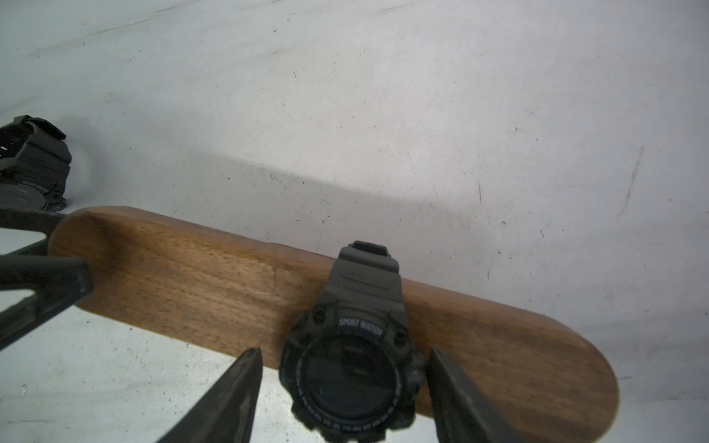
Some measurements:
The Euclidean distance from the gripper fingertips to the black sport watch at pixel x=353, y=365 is 1.0cm.
